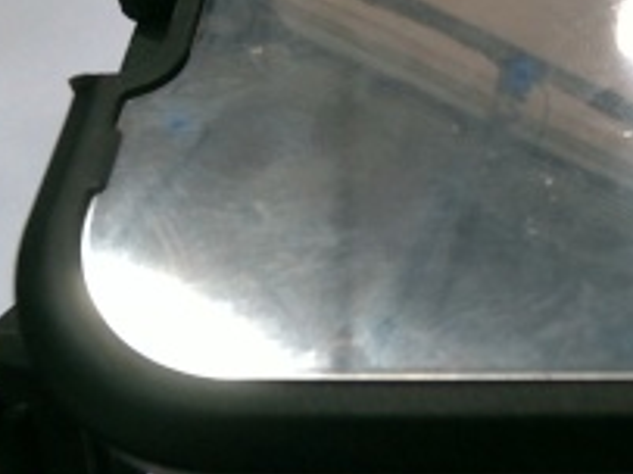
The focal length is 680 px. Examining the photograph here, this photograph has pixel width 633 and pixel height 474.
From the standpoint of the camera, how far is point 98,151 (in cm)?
8.0

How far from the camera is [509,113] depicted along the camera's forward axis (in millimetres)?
75

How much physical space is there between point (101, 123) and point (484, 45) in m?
0.047

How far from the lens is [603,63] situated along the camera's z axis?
7.7cm

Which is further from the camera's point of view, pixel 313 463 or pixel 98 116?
pixel 98 116

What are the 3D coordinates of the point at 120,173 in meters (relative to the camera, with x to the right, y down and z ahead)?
(-0.021, -0.007, 0.078)

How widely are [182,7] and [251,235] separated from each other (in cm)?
3.6

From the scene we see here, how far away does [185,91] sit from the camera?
0.083m

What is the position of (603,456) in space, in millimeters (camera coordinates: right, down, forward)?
(25, 20, 58)

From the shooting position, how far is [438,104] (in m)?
0.077

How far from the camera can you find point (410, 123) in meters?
0.077

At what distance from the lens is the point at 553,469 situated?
0.195ft

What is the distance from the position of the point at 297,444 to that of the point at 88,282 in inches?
1.05

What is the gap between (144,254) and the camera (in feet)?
0.237

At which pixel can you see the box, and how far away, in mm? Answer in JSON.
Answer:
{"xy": [534, 132], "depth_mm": 73}

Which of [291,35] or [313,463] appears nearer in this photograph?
[313,463]
